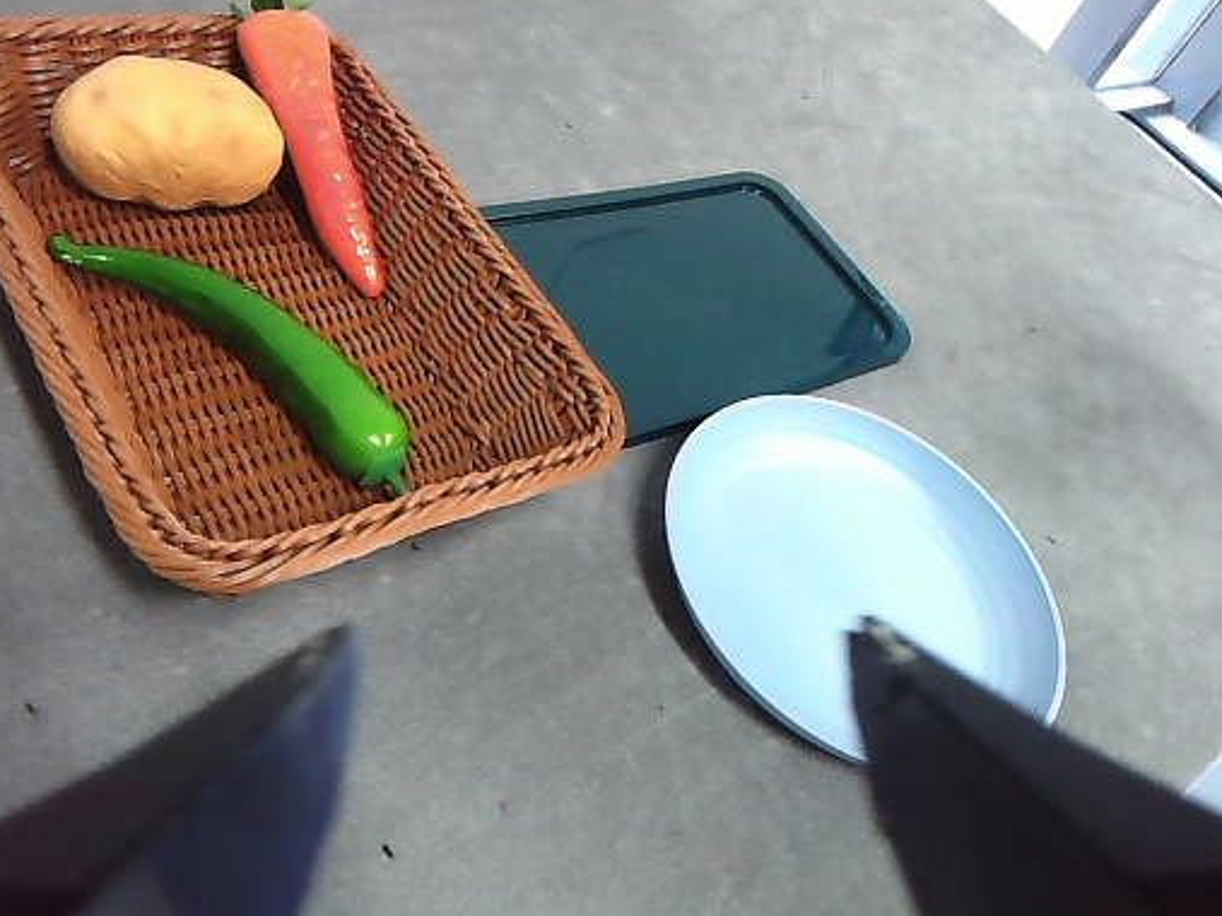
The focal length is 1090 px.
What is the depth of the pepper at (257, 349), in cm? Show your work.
True size ≈ 14.3 cm
Edges: (124, 248), (408, 463)
Apparent size = √((408 − 124)² + (463 − 248)²) = 356 px
Distance from the camera = focal length × true size ÷ apparent size = 1090 × 14.3 ÷ 356 = 43.8 cm
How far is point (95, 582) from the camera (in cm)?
38.1
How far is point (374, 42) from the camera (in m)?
0.650
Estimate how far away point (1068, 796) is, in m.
0.087
